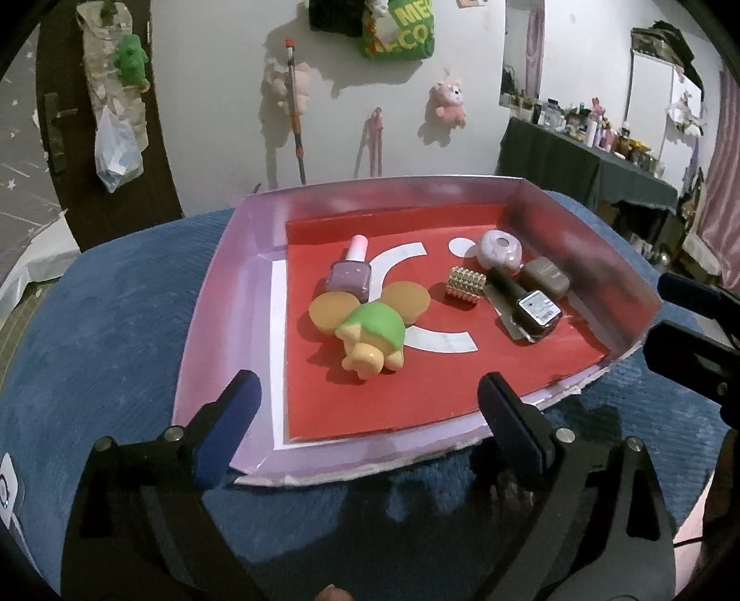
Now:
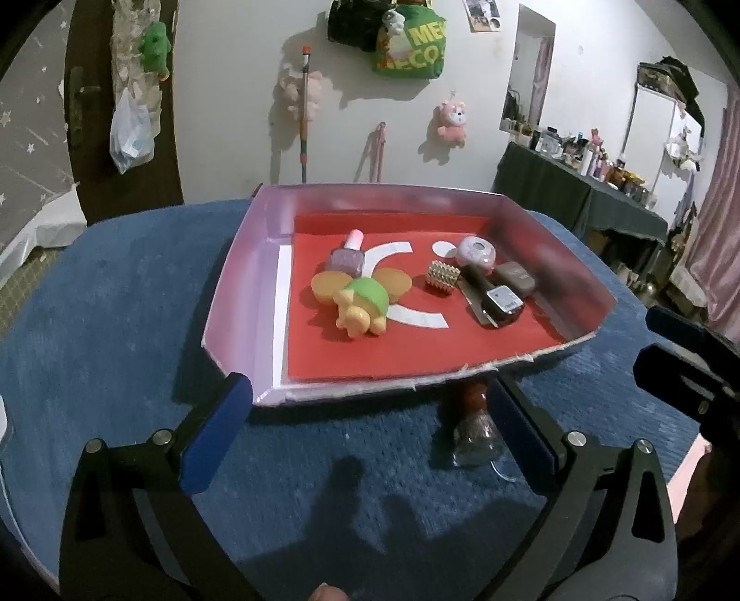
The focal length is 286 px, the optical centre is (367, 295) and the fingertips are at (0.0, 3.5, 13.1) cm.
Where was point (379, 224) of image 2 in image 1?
[384, 224]
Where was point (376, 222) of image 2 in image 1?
[381, 222]
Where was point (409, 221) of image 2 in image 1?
[418, 217]
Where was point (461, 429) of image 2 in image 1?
[500, 486]
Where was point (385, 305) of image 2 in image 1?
[401, 333]
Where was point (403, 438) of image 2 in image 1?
[431, 496]
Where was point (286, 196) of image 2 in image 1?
[275, 202]
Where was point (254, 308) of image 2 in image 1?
[246, 347]
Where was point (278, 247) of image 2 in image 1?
[271, 263]
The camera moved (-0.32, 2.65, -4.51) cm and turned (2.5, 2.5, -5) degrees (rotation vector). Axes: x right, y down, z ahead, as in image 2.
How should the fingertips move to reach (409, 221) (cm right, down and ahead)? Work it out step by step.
Match in image 1: (418, 217)
Lens distortion: small
Corrected for the turn = (418, 217) rotated by (-2.5, -2.5, 5) degrees = (411, 235)
Parallax in y = 235 - 221 = 14 px
Pixels from centre = 235 - 295 = -60 px
Depth = (focal length · move down - pixels from centre · move ahead) / parallax = (286 · 2.65 - (-60) · (-4.51)) / 14 = (757.9 - 270.6) / 14 = 487.3 / 14 = 34.8 cm
Right of the camera ≈ 5.2 cm
Down from the camera ≈ -9.3 cm
From the fingertips = (right, down, depth) - fingertips = (5.2, -9.3, 34.8) - (0.0, 3.5, 13.1) = (5.2, -12.8, 21.7) cm
Is that point where the fingertips would close? no
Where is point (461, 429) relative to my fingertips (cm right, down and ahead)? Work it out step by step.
Match in image 1: (500, 486)
Lens distortion: too large to triangulate
Estimated depth ≈ 15.4 cm
Right of the camera ≈ 5.8 cm
Down from the camera ≈ 8.2 cm
From the fingertips = (right, down, depth) - fingertips = (5.8, 8.2, 15.4) - (0.0, 3.5, 13.1) = (5.8, 4.7, 2.3) cm
Is that point where the fingertips would close? no
